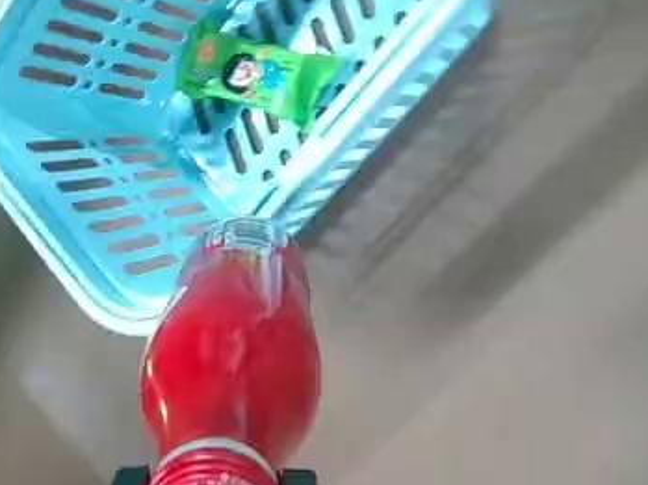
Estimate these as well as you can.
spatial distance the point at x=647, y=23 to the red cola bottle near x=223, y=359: 15.3 inches
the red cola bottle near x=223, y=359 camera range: 6.8 inches
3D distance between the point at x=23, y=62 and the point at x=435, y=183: 11.5 inches
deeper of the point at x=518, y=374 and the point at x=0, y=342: the point at x=0, y=342
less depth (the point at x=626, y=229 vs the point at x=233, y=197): the point at x=626, y=229
